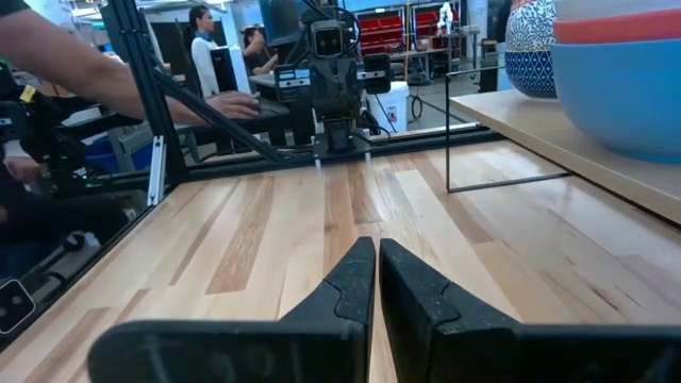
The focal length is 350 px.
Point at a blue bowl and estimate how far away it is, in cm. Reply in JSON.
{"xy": [528, 64], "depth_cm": 37.1}
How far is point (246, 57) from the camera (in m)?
1.780
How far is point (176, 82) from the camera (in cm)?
66.8
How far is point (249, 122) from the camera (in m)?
1.050
